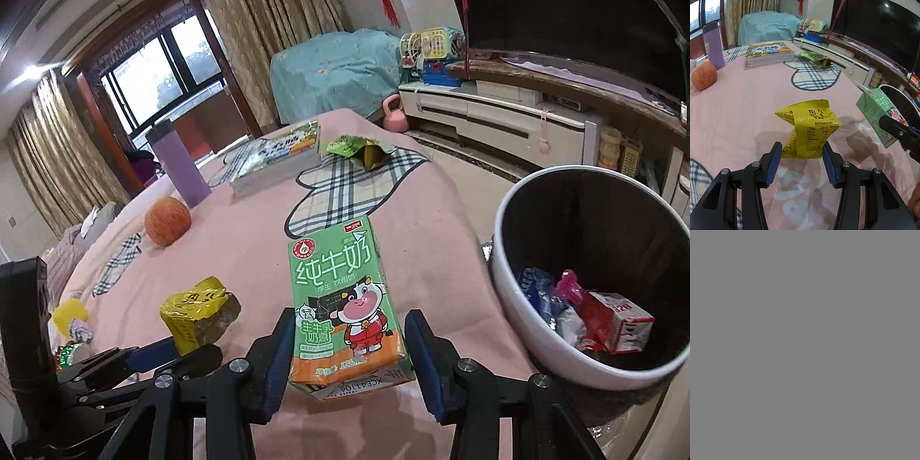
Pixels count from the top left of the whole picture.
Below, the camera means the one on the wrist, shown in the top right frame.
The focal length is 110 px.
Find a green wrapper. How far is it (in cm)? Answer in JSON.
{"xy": [814, 57], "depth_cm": 31.3}
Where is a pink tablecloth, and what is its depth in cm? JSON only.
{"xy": [735, 109], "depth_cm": 19.0}
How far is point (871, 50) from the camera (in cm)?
84.3
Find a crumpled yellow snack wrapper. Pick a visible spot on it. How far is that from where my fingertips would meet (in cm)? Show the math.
Where the fingertips would meet: pixel (800, 144), depth ≈ 13.1 cm
Crumpled yellow snack wrapper: pixel (809, 129), depth ≈ 9.5 cm
Ahead = object depth − fingertip depth = 9.5 − 13.1 = -3.6 cm
Right of the fingertips ≈ 0.8 cm
Down from the fingertips ≈ -2.3 cm
Total distance = √(ahead² + right² + down²) = √((-3.6)² + 0.8² + (-2.3)²) = 4.3 cm
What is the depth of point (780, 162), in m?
0.139
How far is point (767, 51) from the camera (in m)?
0.327
